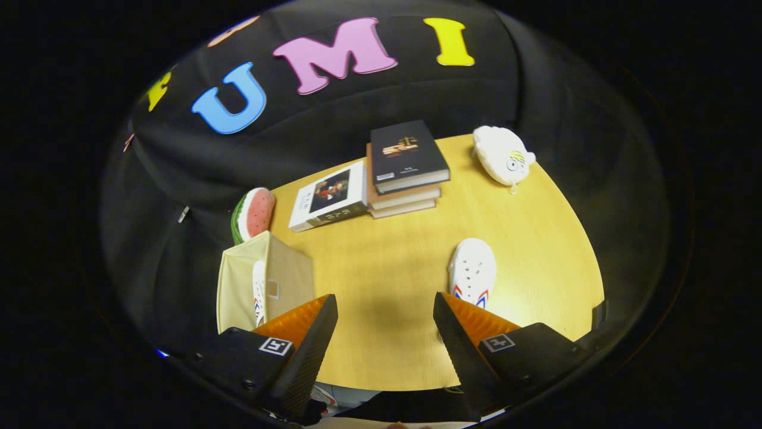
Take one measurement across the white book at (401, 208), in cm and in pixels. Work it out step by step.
Physical size ~ 16.1 cm
Opposite edges: (371, 214), (434, 202)
Size in pixels = sqrt((434 - 371)**2 + (214 - 202)**2) = 64 px
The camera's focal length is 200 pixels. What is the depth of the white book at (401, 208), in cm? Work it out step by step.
Depth = focal length * physical size / size in pixels = 200 * 16.1 / 64 = 50.3 cm
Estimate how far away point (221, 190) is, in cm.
71.5
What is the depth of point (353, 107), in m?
0.58
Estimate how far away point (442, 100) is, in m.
0.57
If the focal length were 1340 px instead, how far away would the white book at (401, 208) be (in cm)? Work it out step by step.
Depth = focal length * physical size / size in pixels = 1340 * 16.1 / 64 = 337.1 cm
